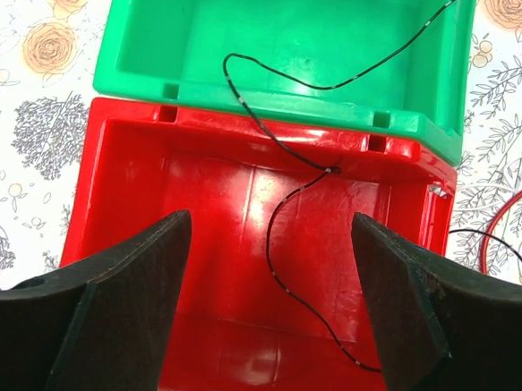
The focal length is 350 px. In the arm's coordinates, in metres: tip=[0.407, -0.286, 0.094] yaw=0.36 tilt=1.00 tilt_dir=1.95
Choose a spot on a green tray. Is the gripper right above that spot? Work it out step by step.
Green tray: at (318, 20)
Where the gripper would land: (275, 222)
Error right in the image ≈ 0.028 m
Error up in the image ≈ 0.131 m
Image right, in the arm's axes = (cos(yaw), sin(yaw)) = (cos(0.36), sin(0.36)) = (0.936, 0.352)
Image up, in the arm's axes = (-sin(yaw), cos(yaw)) = (-0.352, 0.936)
Move = error right × image right + error up × image up = 0.028 × (0.936, 0.352) + 0.131 × (-0.352, 0.936) = (-0.020, 0.132) m
Goal = tip + move = (0.407, -0.286) + (-0.020, 0.132) = (0.387, -0.154) m
Length of the move = √((-0.020)² + 0.132²) = 0.134 m
Lined up (within 0.02 m)? 0.134 ≥ 0.02, so no
